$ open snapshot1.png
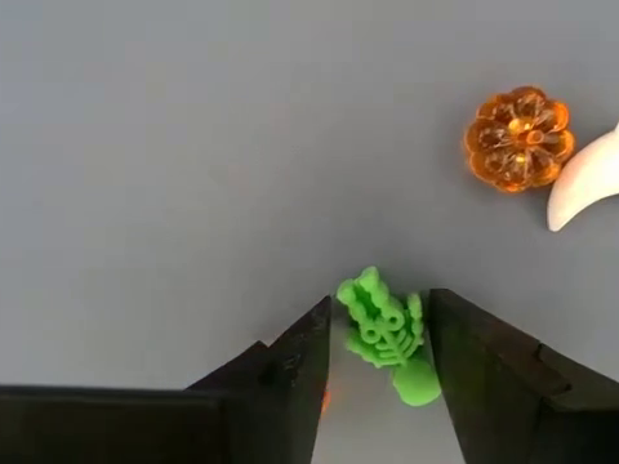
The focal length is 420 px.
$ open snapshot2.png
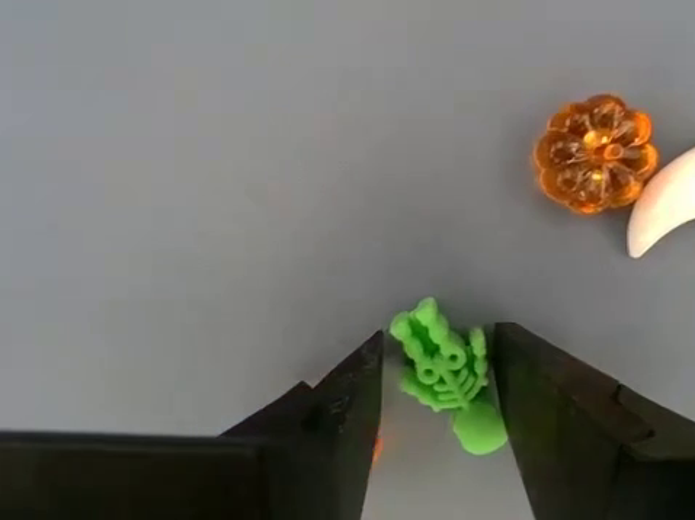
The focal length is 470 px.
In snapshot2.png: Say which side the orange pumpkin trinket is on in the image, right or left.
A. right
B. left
A.
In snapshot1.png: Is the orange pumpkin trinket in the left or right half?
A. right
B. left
A.
